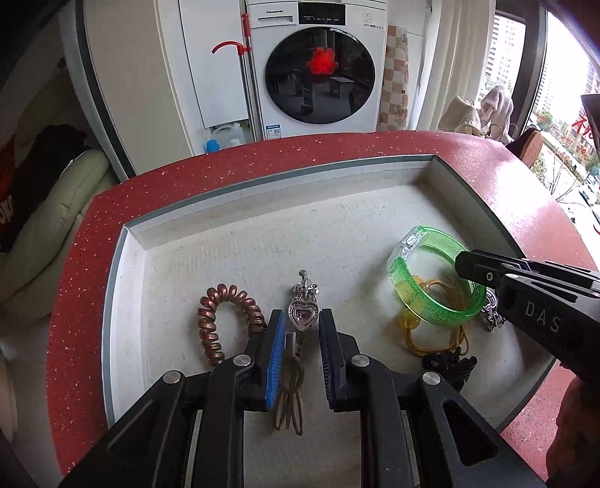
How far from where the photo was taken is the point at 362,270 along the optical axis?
153mm

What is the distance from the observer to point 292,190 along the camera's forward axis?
0.177 m

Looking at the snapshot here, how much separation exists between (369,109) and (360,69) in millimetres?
228

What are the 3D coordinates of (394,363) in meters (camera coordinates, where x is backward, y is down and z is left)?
(-0.117, 0.062, -0.053)

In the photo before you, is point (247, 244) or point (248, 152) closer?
point (247, 244)

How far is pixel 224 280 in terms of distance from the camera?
0.153 metres

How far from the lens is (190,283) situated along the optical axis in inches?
6.03

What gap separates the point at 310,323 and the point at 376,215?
0.107 m

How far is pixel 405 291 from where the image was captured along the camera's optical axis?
12.2 cm

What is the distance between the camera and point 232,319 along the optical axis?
0.137 meters

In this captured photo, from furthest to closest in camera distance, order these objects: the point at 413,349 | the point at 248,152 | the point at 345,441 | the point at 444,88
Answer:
the point at 444,88 → the point at 248,152 → the point at 413,349 → the point at 345,441

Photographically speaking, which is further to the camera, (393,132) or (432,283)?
(393,132)

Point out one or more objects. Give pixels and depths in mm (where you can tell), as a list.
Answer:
- washing machine [319,71]: 764 mm
- beige hair tie [288,398]
- shallow white tray [262,180]: 164 mm
- pink heart stone [303,315]: 129 mm
- red-handled mop [244,56]
- copper spiral hair tie [224,319]

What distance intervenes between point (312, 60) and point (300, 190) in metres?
0.940

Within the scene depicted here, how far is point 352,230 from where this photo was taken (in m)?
0.174

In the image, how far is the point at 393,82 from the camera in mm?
867

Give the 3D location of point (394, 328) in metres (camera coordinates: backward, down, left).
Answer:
(-0.129, 0.044, -0.056)

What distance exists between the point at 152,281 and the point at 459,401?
0.199 m
